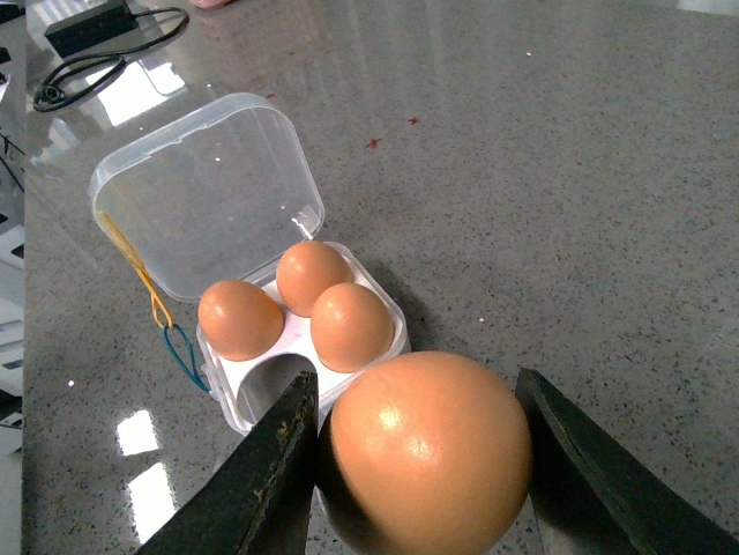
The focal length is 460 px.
As far as I can tell, the spot at column 717, row 260 is 24.2 centimetres from the camera.
As far as I can tell, the spot at column 214, row 73 is 69.6 centimetres from the camera.
As far as I can tell, the spot at column 183, row 45 is 85.4 centimetres from the camera.
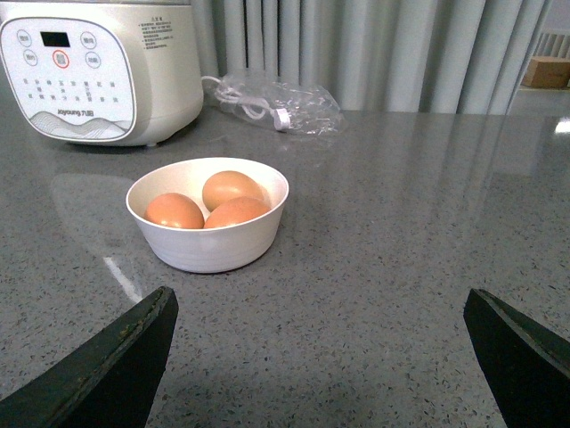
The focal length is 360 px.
As far as I can tell, the spot at column 384, row 366 is 19.2 centimetres from the camera.
As far as I can tell, the spot at column 248, row 15 is 59.1 centimetres from the camera.
As far as I can tell, the spot at column 55, row 372 is 6.6 centimetres from the camera.
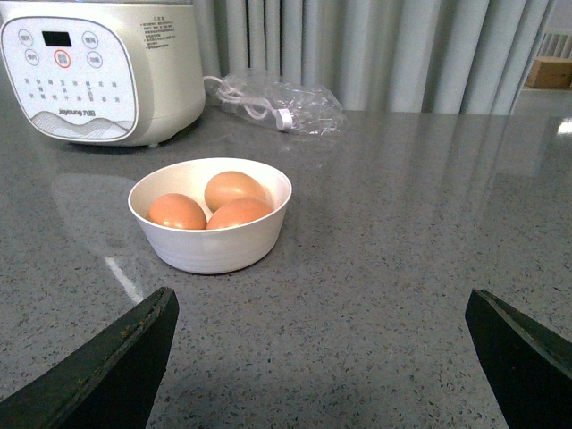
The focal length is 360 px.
As far as I can tell, the spot at column 157, row 255 is 27.1 centimetres from the camera.
As far as I can tell, the spot at column 146, row 192 is 26.9 centimetres from the camera.
As far as I can tell, the spot at column 273, row 255 is 27.4 centimetres from the camera.
